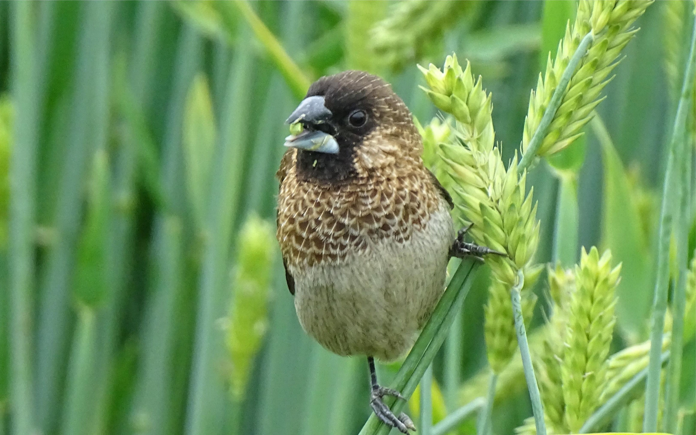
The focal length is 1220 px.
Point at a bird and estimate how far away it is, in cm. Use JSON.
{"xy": [362, 223], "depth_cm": 31.1}
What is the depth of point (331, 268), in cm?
31.2
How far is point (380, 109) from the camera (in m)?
0.318
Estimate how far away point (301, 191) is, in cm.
32.1
